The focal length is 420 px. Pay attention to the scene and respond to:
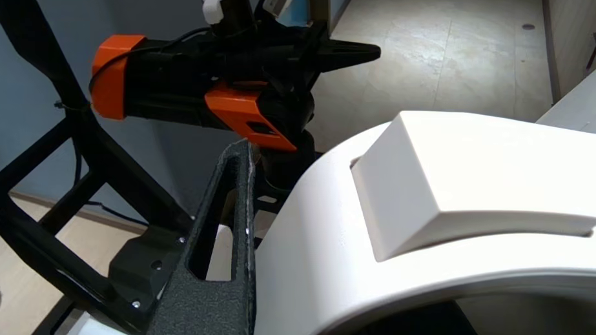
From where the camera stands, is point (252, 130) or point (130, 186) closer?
point (130, 186)

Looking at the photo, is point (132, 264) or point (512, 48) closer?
point (132, 264)

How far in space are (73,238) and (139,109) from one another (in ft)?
3.374

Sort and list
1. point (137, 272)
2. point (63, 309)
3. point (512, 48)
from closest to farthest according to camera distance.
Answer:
1. point (137, 272)
2. point (63, 309)
3. point (512, 48)

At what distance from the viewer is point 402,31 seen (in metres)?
2.407

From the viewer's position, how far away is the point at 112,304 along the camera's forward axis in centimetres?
24.8

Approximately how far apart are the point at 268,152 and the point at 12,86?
89.3 centimetres

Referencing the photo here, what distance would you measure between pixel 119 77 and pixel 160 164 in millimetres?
509

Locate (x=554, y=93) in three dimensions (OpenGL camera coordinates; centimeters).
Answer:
(104.4, 30.4, -181.6)

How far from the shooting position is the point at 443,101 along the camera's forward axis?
1.866 m

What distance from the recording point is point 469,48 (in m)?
2.188

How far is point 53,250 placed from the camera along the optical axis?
9.13 inches

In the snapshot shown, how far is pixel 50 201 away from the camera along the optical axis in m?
1.531

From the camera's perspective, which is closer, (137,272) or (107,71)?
(137,272)

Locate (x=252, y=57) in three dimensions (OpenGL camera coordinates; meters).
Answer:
(-0.056, 0.135, -0.511)

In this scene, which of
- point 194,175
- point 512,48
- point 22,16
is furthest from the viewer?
point 512,48

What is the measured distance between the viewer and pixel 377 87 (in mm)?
1995

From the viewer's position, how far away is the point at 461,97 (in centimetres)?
187.8

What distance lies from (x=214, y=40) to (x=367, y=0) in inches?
99.43

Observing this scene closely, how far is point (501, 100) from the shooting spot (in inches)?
72.06

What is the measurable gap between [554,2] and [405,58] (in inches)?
30.52

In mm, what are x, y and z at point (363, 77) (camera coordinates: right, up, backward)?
(315, 443, -2081)

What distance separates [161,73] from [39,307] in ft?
3.480
